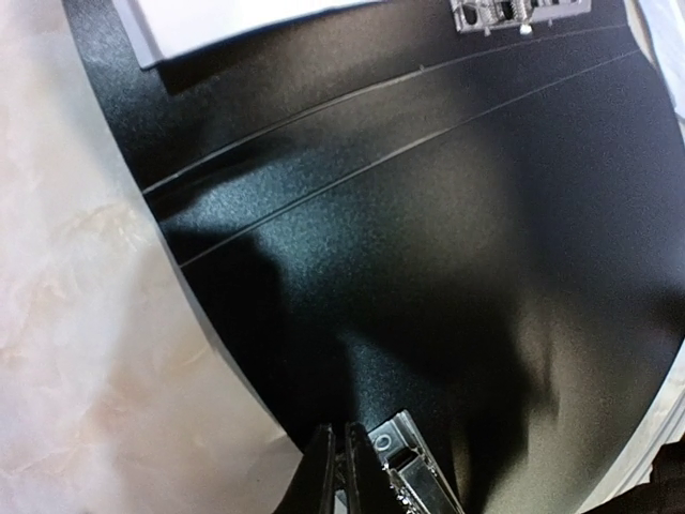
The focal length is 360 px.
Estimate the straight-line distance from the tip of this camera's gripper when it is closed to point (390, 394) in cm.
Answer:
2.0

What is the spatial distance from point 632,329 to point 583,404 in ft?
0.19

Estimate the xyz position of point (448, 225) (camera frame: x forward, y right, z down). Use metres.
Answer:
(0.106, 0.033, -0.008)

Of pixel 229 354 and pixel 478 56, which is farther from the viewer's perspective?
pixel 478 56

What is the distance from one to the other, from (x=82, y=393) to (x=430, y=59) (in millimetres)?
139

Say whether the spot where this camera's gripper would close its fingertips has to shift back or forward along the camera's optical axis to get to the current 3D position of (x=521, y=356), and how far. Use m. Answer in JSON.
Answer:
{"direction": "forward", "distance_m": 0.029}

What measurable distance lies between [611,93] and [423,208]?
0.15 meters

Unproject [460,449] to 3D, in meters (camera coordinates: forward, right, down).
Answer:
(0.114, 0.044, 0.072)

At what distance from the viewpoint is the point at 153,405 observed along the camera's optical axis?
0.261ft

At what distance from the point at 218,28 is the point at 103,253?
0.211 feet

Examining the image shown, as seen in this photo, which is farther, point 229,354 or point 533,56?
point 533,56

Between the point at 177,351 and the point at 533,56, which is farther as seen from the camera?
the point at 533,56

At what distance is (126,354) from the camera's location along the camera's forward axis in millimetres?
78

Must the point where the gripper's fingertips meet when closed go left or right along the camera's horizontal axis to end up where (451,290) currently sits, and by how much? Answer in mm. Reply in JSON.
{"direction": "right", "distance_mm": 34}

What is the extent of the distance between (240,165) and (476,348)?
0.09 metres

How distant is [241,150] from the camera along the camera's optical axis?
0.08 m

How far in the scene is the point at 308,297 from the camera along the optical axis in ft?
0.30

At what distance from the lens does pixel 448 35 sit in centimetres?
10.5

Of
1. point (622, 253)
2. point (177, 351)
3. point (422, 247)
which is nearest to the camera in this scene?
point (177, 351)

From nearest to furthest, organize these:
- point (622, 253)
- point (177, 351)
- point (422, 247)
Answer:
point (177, 351) < point (422, 247) < point (622, 253)

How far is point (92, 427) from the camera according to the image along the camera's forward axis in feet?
0.24

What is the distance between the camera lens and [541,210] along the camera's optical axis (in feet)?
0.40

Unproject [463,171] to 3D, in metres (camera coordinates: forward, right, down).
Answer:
(0.108, 0.039, -0.025)

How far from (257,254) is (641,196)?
20.9 cm

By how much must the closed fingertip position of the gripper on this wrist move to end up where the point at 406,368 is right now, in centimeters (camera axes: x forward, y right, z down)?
(1.0, 1.9, -1.8)

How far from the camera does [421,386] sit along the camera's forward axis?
0.10 metres

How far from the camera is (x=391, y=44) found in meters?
0.10
